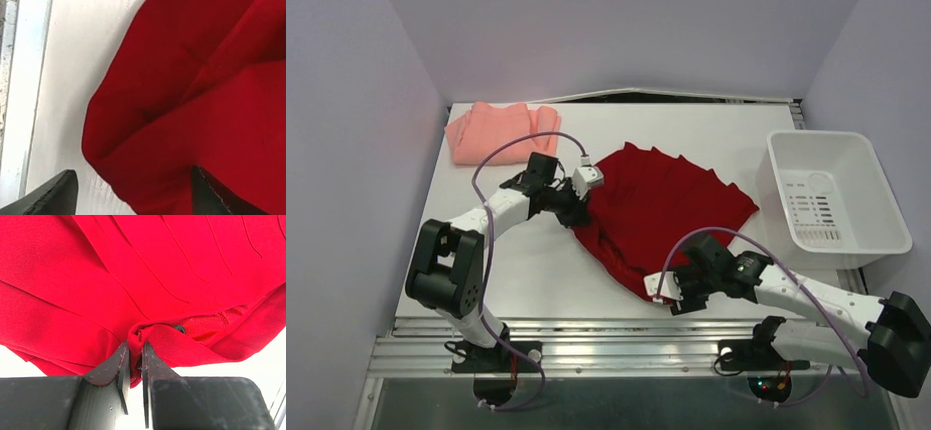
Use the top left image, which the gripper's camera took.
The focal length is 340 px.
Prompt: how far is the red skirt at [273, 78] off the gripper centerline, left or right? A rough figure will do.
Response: 7 centimeters right

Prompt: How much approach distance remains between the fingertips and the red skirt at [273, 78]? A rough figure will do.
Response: about 4 centimeters

